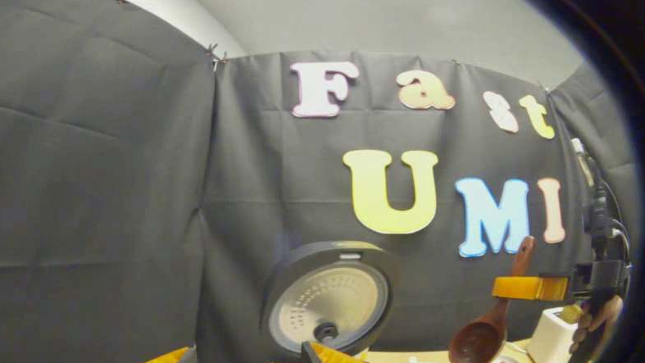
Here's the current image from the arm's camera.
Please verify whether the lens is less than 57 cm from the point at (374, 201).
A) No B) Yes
A)

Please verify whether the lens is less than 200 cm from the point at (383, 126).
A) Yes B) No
A)

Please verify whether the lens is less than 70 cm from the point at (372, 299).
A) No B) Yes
B)

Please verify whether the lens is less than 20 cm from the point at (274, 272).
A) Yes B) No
B)

